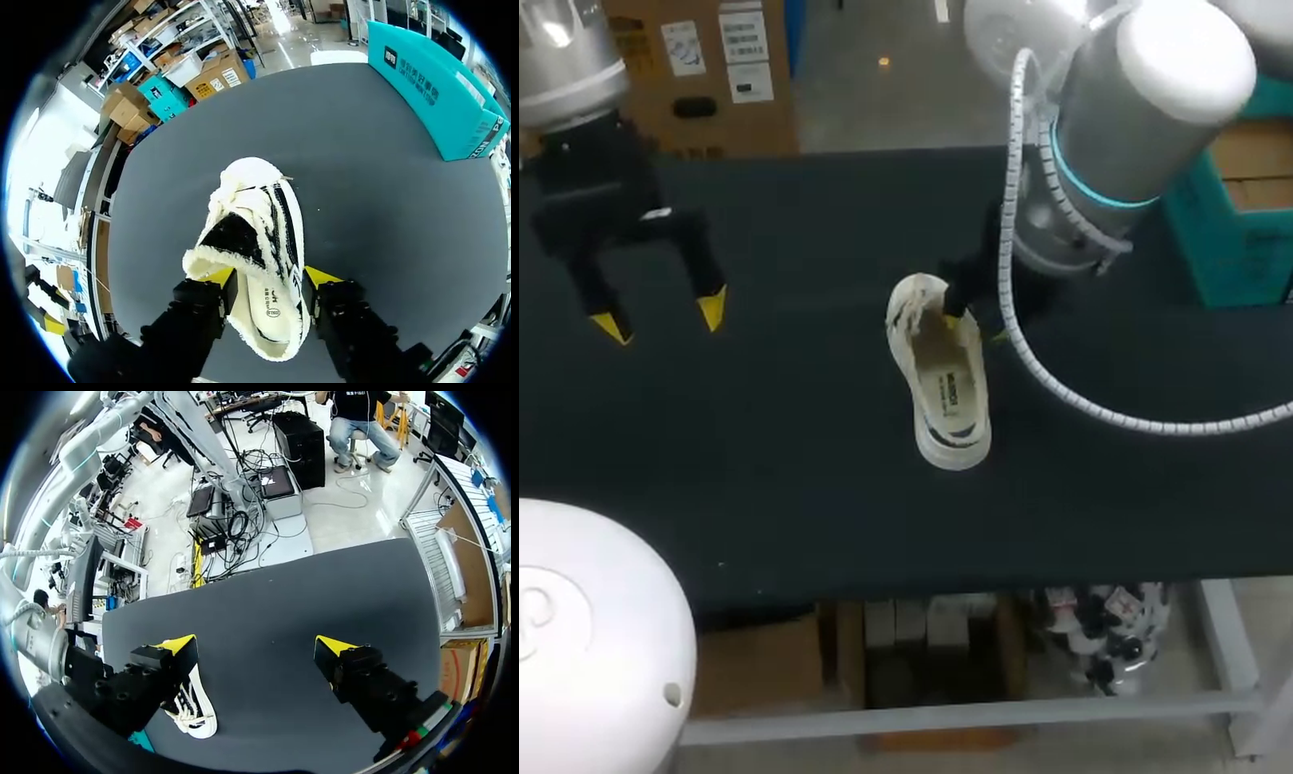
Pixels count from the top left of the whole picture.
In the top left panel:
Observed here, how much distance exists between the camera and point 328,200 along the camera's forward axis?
0.697ft

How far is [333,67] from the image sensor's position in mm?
300

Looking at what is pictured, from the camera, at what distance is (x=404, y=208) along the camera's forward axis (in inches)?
6.79

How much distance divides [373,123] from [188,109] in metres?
0.502

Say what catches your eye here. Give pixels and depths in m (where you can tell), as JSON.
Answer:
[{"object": "shoe", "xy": [255, 239], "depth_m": 0.115}, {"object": "teal box", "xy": [436, 83]}, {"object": "pale insole", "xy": [270, 308], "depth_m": 0.172}]

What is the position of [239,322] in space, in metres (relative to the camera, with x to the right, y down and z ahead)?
(-0.030, 0.133, 0.152)

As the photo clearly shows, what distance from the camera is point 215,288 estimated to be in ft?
0.251

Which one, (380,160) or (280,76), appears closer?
(380,160)

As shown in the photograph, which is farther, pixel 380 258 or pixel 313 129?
pixel 313 129

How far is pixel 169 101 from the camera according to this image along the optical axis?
3.668 feet

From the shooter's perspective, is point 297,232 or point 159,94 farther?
point 159,94

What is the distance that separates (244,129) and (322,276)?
297mm

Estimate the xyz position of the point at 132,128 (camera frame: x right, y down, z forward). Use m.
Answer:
(-1.466, -0.832, 1.258)

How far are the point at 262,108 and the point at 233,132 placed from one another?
0.266 feet

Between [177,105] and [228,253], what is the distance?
165.0 centimetres

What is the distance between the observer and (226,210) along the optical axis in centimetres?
14.0

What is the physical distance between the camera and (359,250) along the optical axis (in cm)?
18.0

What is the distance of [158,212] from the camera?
0.314m
